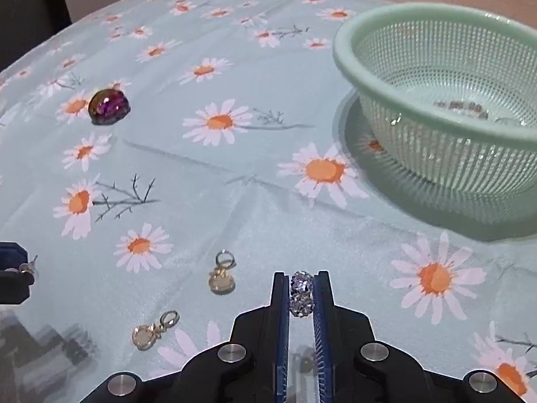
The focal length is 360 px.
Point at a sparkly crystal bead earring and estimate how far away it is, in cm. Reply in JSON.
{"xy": [301, 295], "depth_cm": 12.0}
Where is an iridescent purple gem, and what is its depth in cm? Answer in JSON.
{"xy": [108, 106], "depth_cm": 31.0}
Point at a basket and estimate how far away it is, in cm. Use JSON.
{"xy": [347, 53], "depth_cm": 21.3}
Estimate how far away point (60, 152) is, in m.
0.286
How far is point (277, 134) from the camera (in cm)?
27.5
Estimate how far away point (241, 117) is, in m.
0.291
